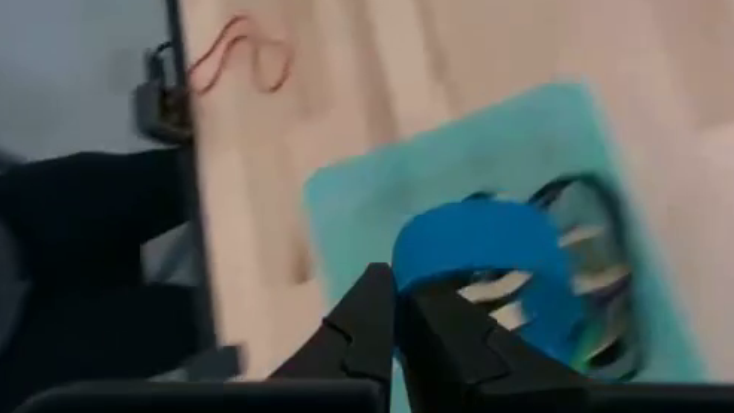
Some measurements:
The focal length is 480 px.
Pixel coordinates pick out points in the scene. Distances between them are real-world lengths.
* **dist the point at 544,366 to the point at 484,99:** 32 cm.
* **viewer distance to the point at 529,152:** 34 cm.
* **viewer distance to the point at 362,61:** 40 cm.
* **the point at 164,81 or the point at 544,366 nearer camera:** The point at 544,366.
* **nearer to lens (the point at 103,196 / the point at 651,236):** The point at 651,236.
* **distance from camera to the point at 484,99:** 36 cm.
